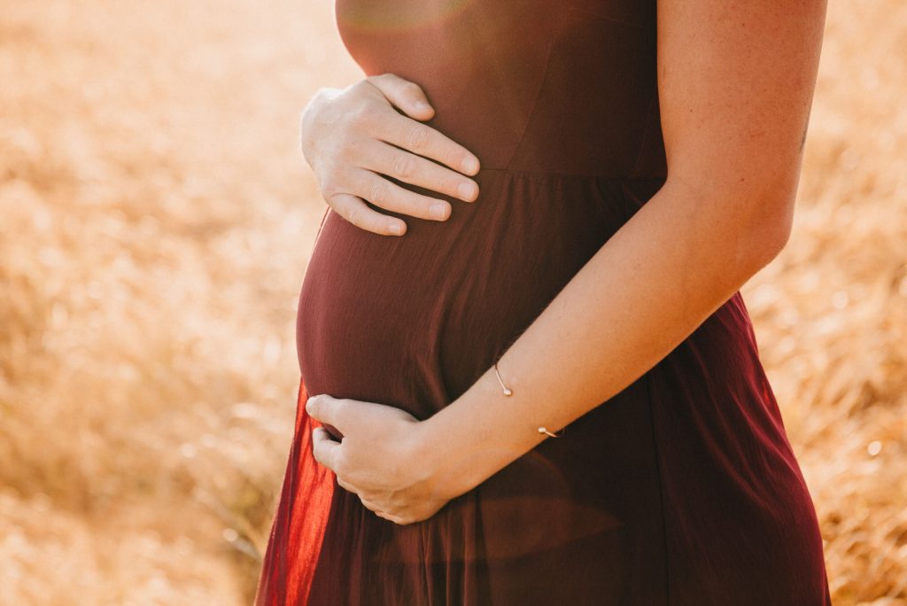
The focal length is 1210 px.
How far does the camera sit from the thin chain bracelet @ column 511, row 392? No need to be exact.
approximately 0.75 m
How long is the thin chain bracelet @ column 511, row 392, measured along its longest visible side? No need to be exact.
approximately 0.06 m
